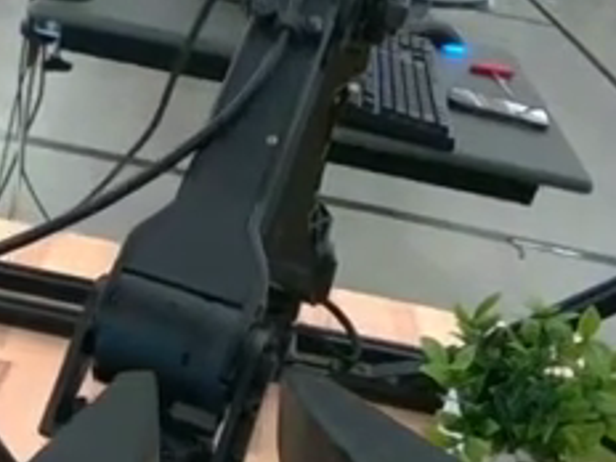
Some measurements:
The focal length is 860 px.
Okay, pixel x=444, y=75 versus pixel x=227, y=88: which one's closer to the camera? pixel x=227, y=88
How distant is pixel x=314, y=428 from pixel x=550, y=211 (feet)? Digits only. 11.6
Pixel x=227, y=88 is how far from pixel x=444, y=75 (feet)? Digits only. 3.6
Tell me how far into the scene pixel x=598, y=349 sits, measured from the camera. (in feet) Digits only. 2.2
